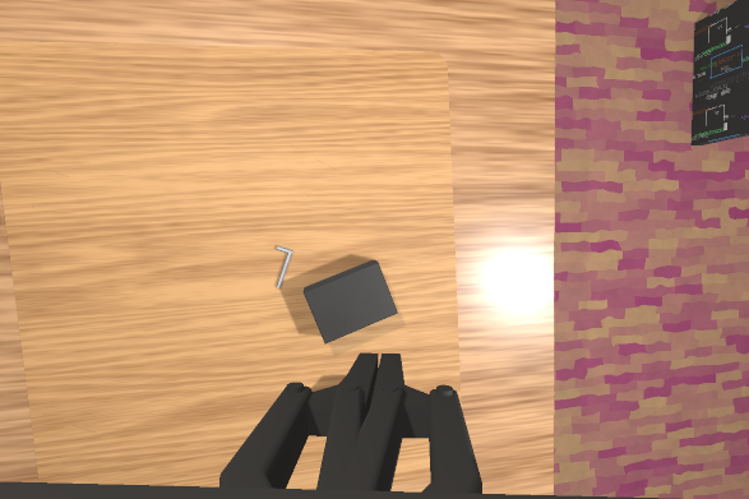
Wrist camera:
what's the in-plane offset to the hex key from the tool tip's line Answer: Jog 11.0 cm left and 1.1 cm up.
From the fingertips, how far forward (along the gripper axis) is the hex key? Answer: It's 25.7 cm.
how do i move the hand so it points straight at pixel (338, 81), left/right and up/down Answer: Slide 5.9 cm left and 18.8 cm up.
Which way is pixel (474, 9) from the fingertips, left or right, and how far? Answer: It comes to 7.5 cm right.
Distance, please: fingertips to the block at pixel (350, 300). Answer: About 24.5 cm from the block at pixel (350, 300).
